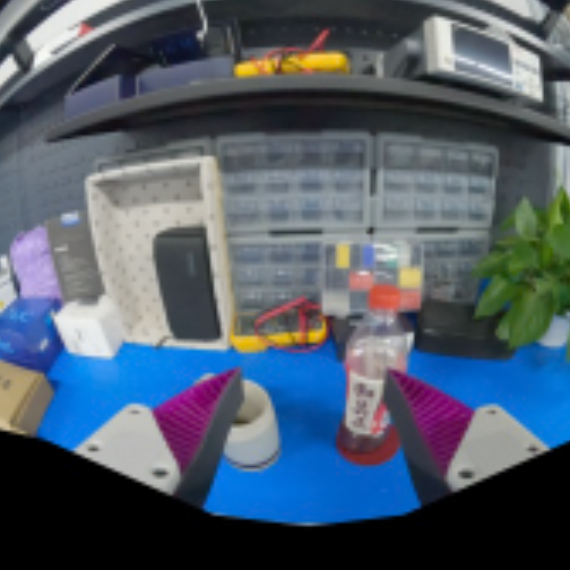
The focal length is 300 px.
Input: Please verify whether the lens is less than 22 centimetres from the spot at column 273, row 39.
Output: no
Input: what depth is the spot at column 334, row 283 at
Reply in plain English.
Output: The spot at column 334, row 283 is at a depth of 53.1 centimetres.
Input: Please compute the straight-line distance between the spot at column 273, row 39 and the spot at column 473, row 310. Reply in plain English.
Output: distance from the spot at column 273, row 39 to the spot at column 473, row 310 is roughly 72.2 centimetres
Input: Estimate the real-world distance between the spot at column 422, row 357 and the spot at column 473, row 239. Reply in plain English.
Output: Taking depth into account, the spot at column 422, row 357 and the spot at column 473, row 239 are 27.6 centimetres apart.
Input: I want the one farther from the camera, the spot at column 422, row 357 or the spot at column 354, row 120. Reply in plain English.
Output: Depth comparison of the spot at column 422, row 357 and the spot at column 354, row 120: the farther is the spot at column 354, row 120.
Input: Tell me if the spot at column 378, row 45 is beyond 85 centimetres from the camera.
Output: no
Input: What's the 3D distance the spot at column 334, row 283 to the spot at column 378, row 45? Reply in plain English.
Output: Between the spot at column 334, row 283 and the spot at column 378, row 45, the distance is 56.0 centimetres.
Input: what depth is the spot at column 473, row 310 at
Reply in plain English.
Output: The camera is separated from the spot at column 473, row 310 by 47.9 centimetres.
